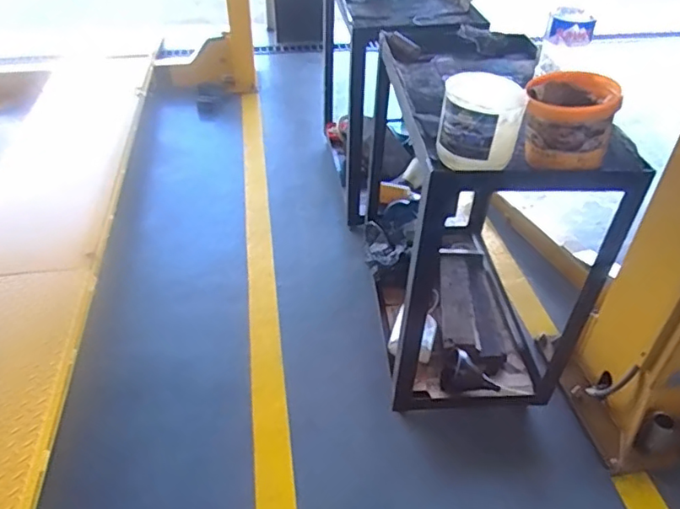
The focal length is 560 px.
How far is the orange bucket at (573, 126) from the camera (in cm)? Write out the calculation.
Edge pixels: (572, 70), (572, 170)
True size ≈ 20.7 cm
Apparent size = 170 - 70 = 100 px
Depth = focal length × true size / apparent size = 560 × 20.7 / 100 = 115.9 cm
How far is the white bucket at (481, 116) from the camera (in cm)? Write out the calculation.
Edge pixels: (481, 71), (481, 171)
True size ≈ 20.4 cm
Apparent size = 171 - 71 = 100 px
Depth = focal length × true size / apparent size = 560 × 20.4 / 100 = 114.2 cm
